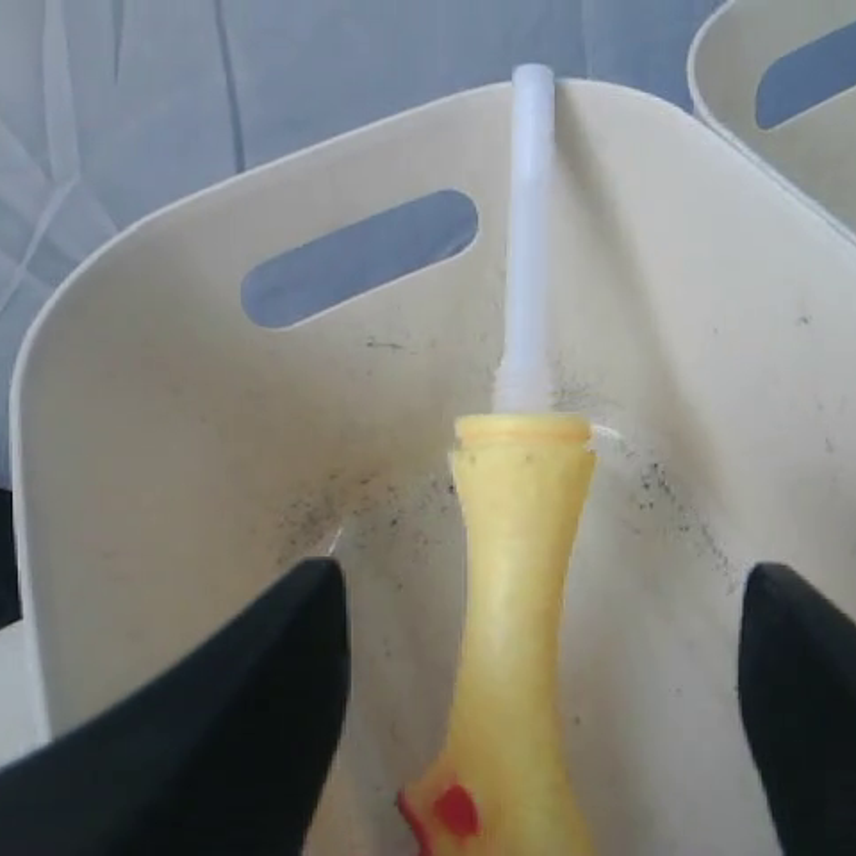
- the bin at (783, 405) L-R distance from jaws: right 65 millimeters
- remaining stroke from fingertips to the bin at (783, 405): 121 millimeters
